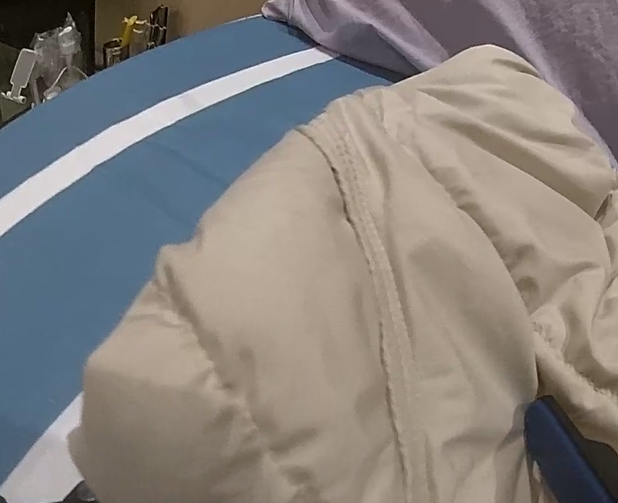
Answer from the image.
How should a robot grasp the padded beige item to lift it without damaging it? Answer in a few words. Gently pinch a fabric fold
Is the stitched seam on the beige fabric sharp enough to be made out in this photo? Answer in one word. Yes
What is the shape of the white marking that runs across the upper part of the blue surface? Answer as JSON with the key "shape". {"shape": "long curved stripe"}
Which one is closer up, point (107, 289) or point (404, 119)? point (404, 119)
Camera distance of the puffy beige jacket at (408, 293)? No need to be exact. approx. 10 centimetres
